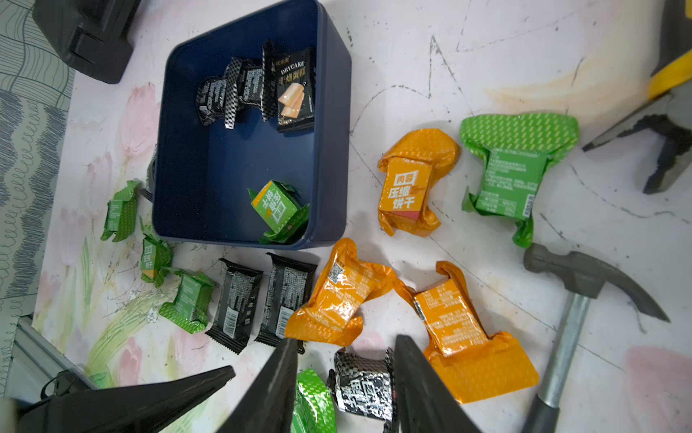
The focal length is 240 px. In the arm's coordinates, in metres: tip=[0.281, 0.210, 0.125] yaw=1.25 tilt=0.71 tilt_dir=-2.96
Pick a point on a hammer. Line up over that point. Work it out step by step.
Hammer: pixel (580, 269)
Where the gripper would land: (396, 299)
Offset right in the image ≈ 0.113 m
Offset up in the image ≈ 0.028 m
Image right, in the arm's axes = (cos(yaw), sin(yaw)) = (cos(1.25), sin(1.25)) = (0.315, 0.949)
Image up, in the arm's axes = (-sin(yaw), cos(yaw)) = (-0.949, 0.315)
Move = offset right × image right + offset up × image up = 0.113 × (0.315, 0.949) + 0.028 × (-0.949, 0.315) = (0.009, 0.116) m
Target = tip + move = (0.281, 0.210) + (0.009, 0.116) = (0.290, 0.326) m
Distance to move = √(0.009² + 0.116²) = 0.116 m
Already lined up (within 0.02 m)? 0.116 ≥ 0.02, so no
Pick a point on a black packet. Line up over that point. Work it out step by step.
Black packet: pixel (292, 275)
Where the gripper would land: (396, 299)
Offset right in the image ≈ -0.092 m
Offset up in the image ≈ 0.016 m
Image right, in the arm's axes = (cos(yaw), sin(yaw)) = (cos(1.25), sin(1.25)) = (0.315, 0.949)
Image up, in the arm's axes = (-sin(yaw), cos(yaw)) = (-0.949, 0.315)
Move = offset right × image right + offset up × image up = -0.092 × (0.315, 0.949) + 0.016 × (-0.949, 0.315) = (-0.044, -0.082) m
Target = tip + move = (0.281, 0.210) + (-0.044, -0.082) = (0.237, 0.128) m
Distance to move = √((-0.044)² + (-0.082)²) = 0.093 m
Already lined up (within 0.02 m)? 0.093 ≥ 0.02, so no
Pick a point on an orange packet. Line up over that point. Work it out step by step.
Orange packet: pixel (351, 281)
Where the gripper would land: (396, 299)
Offset right in the image ≈ -0.028 m
Offset up in the image ≈ 0.015 m
Image right, in the arm's axes = (cos(yaw), sin(yaw)) = (cos(1.25), sin(1.25)) = (0.315, 0.949)
Image up, in the arm's axes = (-sin(yaw), cos(yaw)) = (-0.949, 0.315)
Move = offset right × image right + offset up × image up = -0.028 × (0.315, 0.949) + 0.015 × (-0.949, 0.315) = (-0.023, -0.022) m
Target = tip + move = (0.281, 0.210) + (-0.023, -0.022) = (0.258, 0.188) m
Distance to move = √((-0.023)² + (-0.022)²) = 0.032 m
Already lined up (within 0.02 m)? 0.032 ≥ 0.02, so no
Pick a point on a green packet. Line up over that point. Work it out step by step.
Green packet: pixel (520, 145)
Where the gripper would land: (396, 299)
Offset right in the image ≈ 0.090 m
Offset up in the image ≈ 0.106 m
Image right, in the arm's axes = (cos(yaw), sin(yaw)) = (cos(1.25), sin(1.25)) = (0.315, 0.949)
Image up, in the arm's axes = (-sin(yaw), cos(yaw)) = (-0.949, 0.315)
Move = offset right × image right + offset up × image up = 0.090 × (0.315, 0.949) + 0.106 × (-0.949, 0.315) = (-0.072, 0.119) m
Target = tip + move = (0.281, 0.210) + (-0.072, 0.119) = (0.209, 0.329) m
Distance to move = √((-0.072)² + 0.119²) = 0.139 m
Already lined up (within 0.02 m)? 0.139 ≥ 0.02, so no
